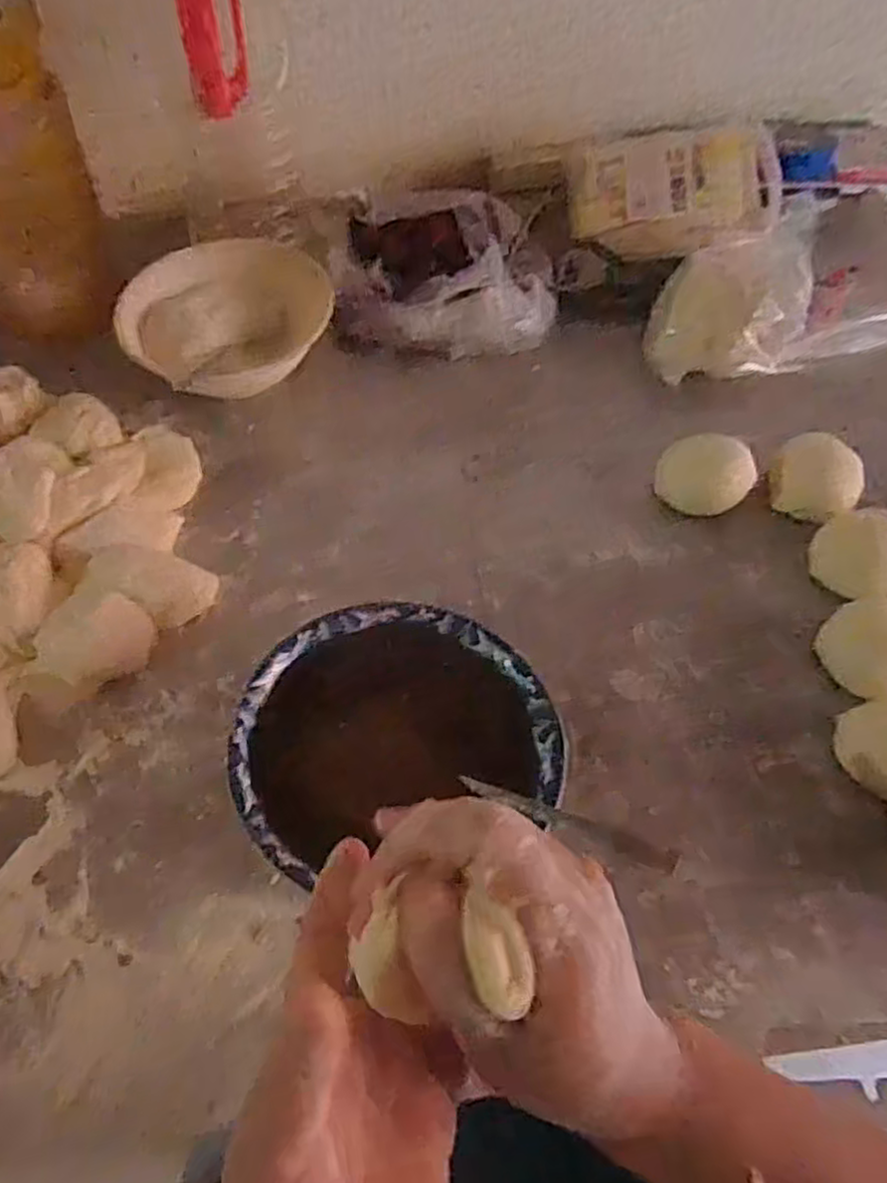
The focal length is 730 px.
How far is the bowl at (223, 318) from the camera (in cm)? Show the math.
Endpoints: (113, 318), (331, 318)
True size ~ 17.9 cm
Apparent size = 331 - 113 = 218 px
Distance from the camera = focal length * true size / apparent size = 730 * 17.9 / 218 = 59.9 cm
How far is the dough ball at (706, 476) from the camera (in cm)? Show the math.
Endpoints: (653, 476), (759, 476)
True size ~ 7.4 cm
Apparent size = 759 - 653 = 106 px
Distance from the camera = focal length * true size / apparent size = 730 * 7.4 / 106 = 51.0 cm
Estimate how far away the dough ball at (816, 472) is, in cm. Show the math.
Endpoints: (766, 476), (865, 476)
True size ~ 7.0 cm
Apparent size = 865 - 766 = 99 px
Distance from the camera = focal length * true size / apparent size = 730 * 7.0 / 99 = 51.6 cm
